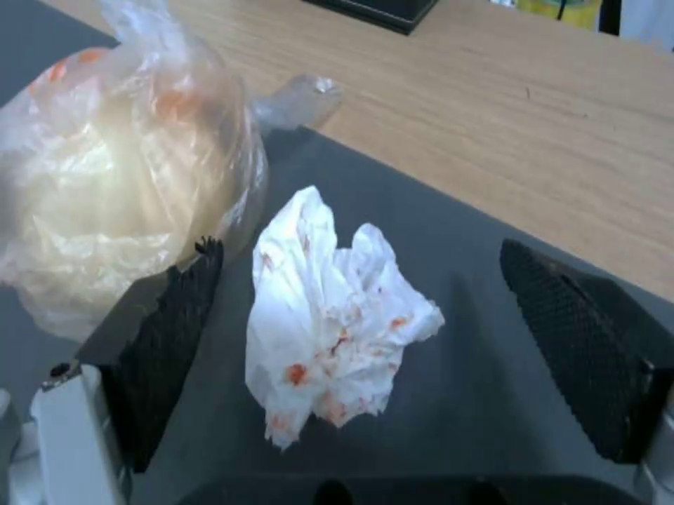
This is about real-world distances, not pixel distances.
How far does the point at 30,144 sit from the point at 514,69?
0.260 meters

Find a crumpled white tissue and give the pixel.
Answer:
[330, 330]

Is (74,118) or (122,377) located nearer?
(122,377)

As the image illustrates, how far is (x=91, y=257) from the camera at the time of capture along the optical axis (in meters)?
0.094

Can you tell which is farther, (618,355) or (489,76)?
(489,76)

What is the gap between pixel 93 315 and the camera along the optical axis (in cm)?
9.8

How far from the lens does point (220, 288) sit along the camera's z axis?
0.415 ft

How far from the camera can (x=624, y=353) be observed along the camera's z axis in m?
0.071

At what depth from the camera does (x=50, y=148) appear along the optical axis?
0.295 ft

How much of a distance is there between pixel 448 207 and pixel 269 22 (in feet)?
0.594

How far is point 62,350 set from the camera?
11.2 centimetres

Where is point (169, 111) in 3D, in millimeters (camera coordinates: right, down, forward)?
(-50, -31, 100)

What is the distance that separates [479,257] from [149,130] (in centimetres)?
12.4

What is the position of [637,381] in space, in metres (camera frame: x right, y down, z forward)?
(0.061, 0.020, 0.069)

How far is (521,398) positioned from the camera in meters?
0.110

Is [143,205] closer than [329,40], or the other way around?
[143,205]

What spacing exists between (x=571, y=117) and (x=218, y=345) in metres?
0.220

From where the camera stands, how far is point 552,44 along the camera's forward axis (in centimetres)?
25.9
